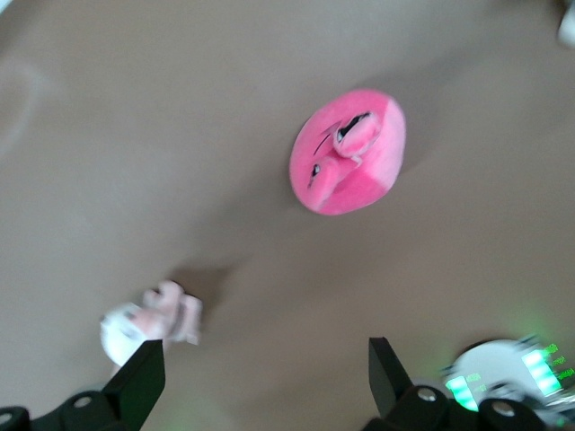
The pink toy at [346, 161] right of the gripper? Reply YES or NO.

YES

How far in front of the tool tip does the pink toy at [346, 161] sit along the gripper's axis, ignoring sideways offset? I need it in centimetres. Number only.

26.7

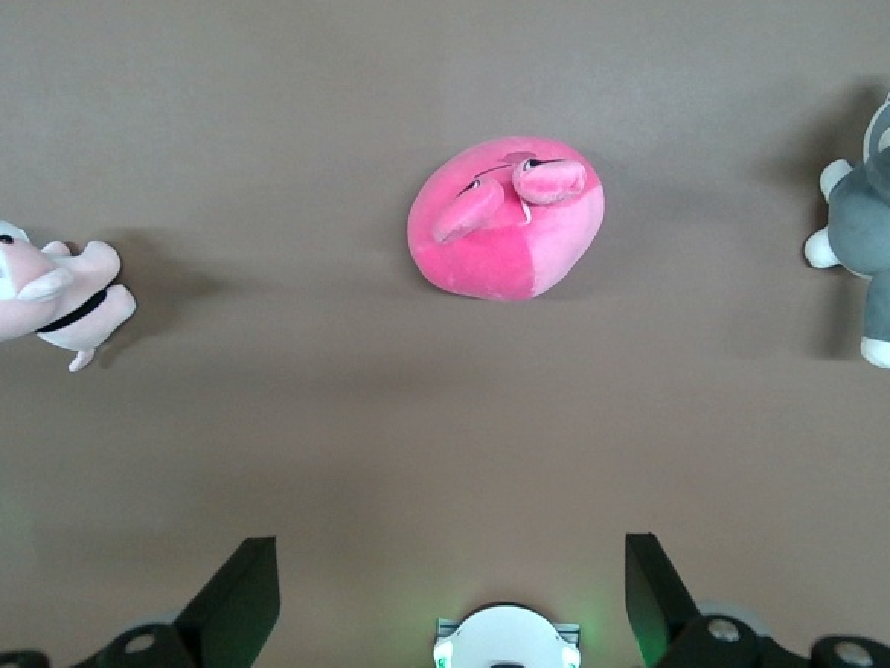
The pink toy at [506, 215] right of the gripper? Reply YES or NO.

YES

How far in front of the tool tip does the pink toy at [506, 215] sit along the gripper's axis, ignoring sideways offset? I need it in centimetres. Number only.

33.2

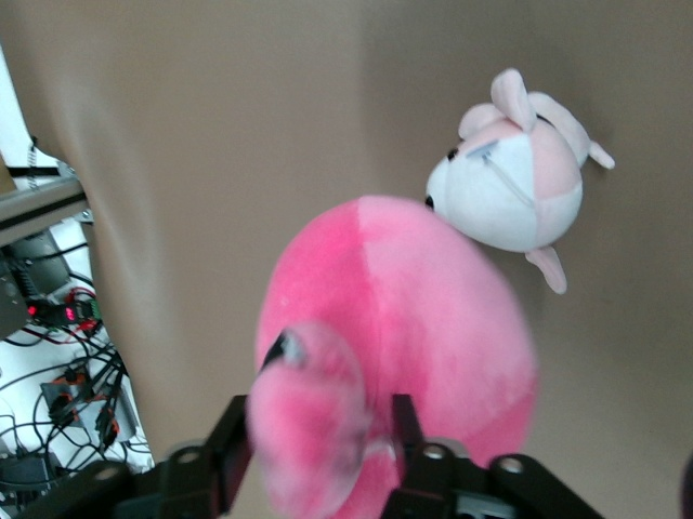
The pink toy at [386, 305] right of the gripper? Reply YES or NO.

YES

How far in front of the tool tip does the pink toy at [386, 305] sit along the gripper's axis, ignoring sideways offset? I need it in centimetres. Number only.

1.5

